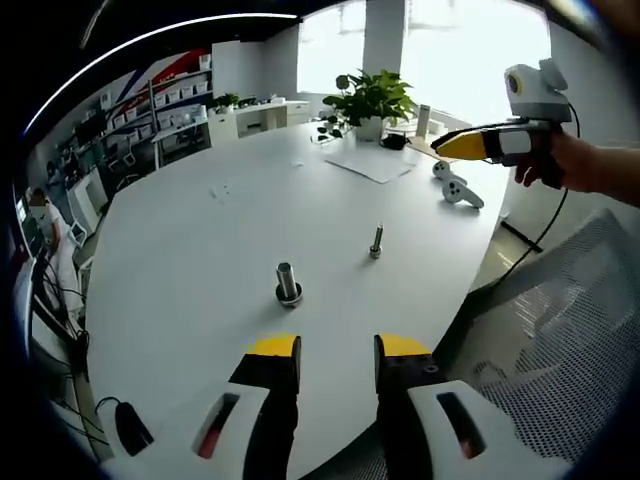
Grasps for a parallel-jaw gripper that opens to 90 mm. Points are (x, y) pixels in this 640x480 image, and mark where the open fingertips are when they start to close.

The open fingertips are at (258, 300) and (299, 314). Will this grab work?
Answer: No

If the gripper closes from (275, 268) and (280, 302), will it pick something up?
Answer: Yes

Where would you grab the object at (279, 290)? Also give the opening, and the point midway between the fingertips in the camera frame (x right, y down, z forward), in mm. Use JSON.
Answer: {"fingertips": [[262, 287], [312, 280]], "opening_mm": 65, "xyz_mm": [-60, 52, 262]}

